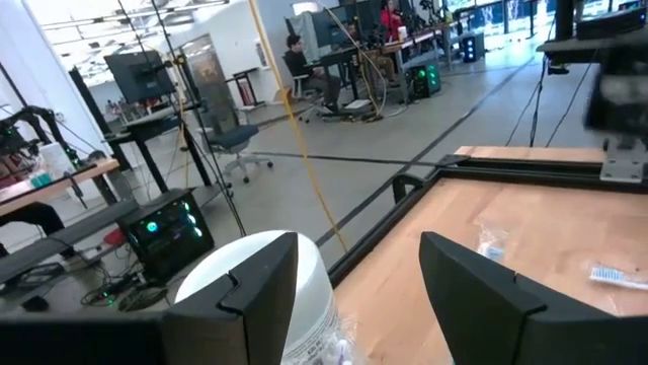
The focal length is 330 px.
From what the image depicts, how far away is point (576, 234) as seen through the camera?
1.544ft

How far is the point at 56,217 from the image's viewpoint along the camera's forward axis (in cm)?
233.2

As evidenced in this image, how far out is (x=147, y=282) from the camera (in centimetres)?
223.4

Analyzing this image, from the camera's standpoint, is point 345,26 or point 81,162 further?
point 345,26

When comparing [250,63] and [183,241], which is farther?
[250,63]

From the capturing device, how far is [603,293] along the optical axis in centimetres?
37.6

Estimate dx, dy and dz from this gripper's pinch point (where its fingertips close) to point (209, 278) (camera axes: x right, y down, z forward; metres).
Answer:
(-0.094, 0.047, 0.124)

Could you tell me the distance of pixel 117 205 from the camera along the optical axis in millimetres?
2208

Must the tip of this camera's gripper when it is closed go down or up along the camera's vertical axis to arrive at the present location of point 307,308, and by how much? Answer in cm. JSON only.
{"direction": "down", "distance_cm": 5.6}

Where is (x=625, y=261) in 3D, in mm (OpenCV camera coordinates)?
(375, 95, 408)

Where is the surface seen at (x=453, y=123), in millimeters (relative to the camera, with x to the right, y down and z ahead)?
(1366, -675, 3535)

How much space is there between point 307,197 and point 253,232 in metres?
0.572

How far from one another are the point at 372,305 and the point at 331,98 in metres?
4.598

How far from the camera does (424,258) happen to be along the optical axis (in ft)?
0.334

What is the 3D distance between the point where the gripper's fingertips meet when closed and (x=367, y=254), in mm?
459

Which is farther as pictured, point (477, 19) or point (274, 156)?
point (477, 19)

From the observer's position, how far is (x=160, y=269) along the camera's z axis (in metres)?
2.221

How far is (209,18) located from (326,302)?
6.474 m

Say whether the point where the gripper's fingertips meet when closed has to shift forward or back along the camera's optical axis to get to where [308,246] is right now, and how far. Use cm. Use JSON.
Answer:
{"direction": "forward", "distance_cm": 12.9}

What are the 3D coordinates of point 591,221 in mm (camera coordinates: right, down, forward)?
(397, 53, 486)

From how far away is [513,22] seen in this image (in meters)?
5.088

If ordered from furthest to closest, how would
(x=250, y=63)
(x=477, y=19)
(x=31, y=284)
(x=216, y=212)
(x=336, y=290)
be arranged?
(x=250, y=63) > (x=477, y=19) > (x=216, y=212) > (x=31, y=284) > (x=336, y=290)

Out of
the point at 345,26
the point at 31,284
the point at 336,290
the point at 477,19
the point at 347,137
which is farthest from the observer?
the point at 477,19

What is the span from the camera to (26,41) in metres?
3.434

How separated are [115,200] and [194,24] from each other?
420.0cm

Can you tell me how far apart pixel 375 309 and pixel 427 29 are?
5220mm

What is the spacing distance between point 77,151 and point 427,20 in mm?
4795
